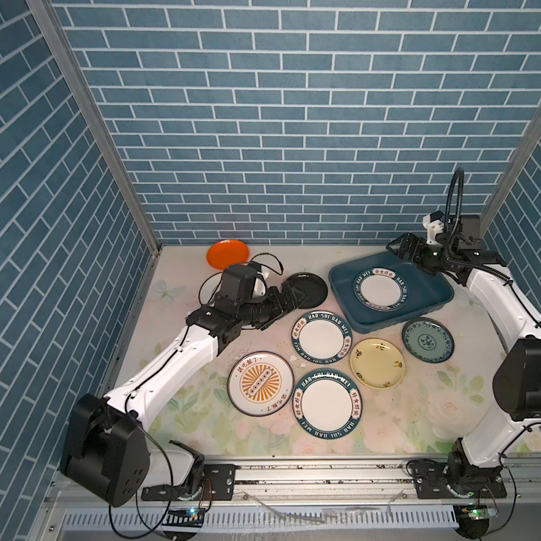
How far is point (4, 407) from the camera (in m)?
0.630
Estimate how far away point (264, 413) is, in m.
0.843
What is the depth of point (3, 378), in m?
0.628
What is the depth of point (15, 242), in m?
0.663
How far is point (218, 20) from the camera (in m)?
0.750
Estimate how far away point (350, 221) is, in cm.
120.9
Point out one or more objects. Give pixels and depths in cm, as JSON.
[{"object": "orange sunburst plate", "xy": [260, 382], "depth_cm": 89.9}, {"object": "green blue floral plate", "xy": [428, 340], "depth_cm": 99.3}, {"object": "yellow floral plate", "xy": [376, 362], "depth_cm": 94.6}]
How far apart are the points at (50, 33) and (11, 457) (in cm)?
90.5
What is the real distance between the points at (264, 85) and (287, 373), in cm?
76.2
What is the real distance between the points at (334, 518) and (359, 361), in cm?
37.4
